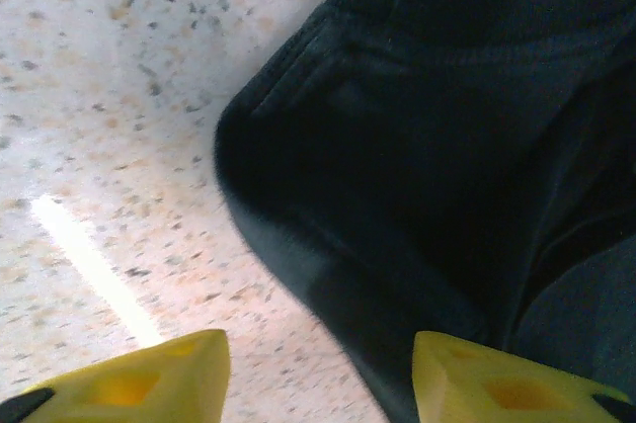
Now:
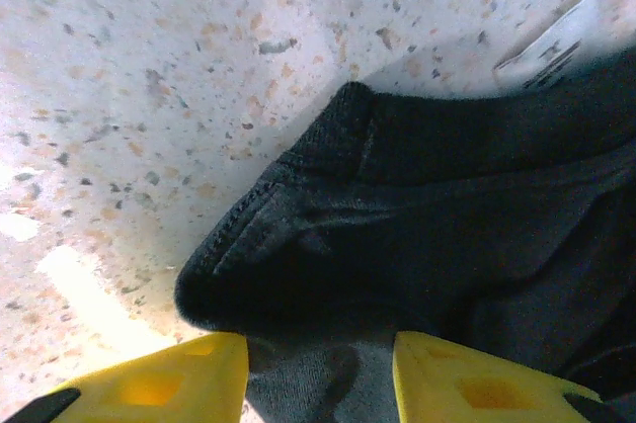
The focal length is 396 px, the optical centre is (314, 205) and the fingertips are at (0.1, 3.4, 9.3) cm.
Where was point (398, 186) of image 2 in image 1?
[421, 38]
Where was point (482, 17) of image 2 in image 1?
out of view
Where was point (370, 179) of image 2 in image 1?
[398, 25]
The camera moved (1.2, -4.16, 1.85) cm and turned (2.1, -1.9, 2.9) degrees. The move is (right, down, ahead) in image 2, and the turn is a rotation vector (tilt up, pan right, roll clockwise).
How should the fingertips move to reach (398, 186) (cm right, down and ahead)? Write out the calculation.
Same point in image 1: (421, 38)
Lens distortion: small
Without the rotation = (421, 38) rotated by (-2.1, 1.9, -2.9) degrees = (425, 48)
Shift in y = 48 - 186 = -138 px
Pixels from centre = 48 - 205 = -157 px
Depth = (focal length × move down - pixels from centre × move ahead) / shift = (396 × (-4.16) - (-157) × 1.85) / (-138) = (-1647.36 - (-290.45)) / (-138) = -1356.91 / (-138) = 9.8 cm
Right of the camera = (x - centre x) × depth / focal length = (398 - 314) × 9.8 / 396 = 2.1 cm
Down from the camera = (y - centre y) × depth / focal length = (186 - 205) × 9.8 / 396 = -0.5 cm
Offset = (right, down, depth) - fingertips = (2.1, -0.5, 9.8) - (0.1, 3.4, 9.3) = (2.0, -3.9, 0.5) cm
Would closing now pinch that exact spot? no
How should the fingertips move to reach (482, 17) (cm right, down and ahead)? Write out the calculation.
Same point in image 1: out of view, so can't triangulate
Depth ≈ 9.1 cm
Right of the camera = (x - centre x) × depth / focal length = (482 - 314) × 9.1 / 396 = 3.9 cm
Down from the camera = (y - centre y) × depth / focal length = (17 - 205) × 9.1 / 396 = -4.3 cm
Offset = (right, down, depth) - fingertips = (3.9, -4.3, 9.1) - (0.1, 3.4, 9.3) = (3.8, -7.7, -0.2) cm
Would closing now pinch that exact spot? no
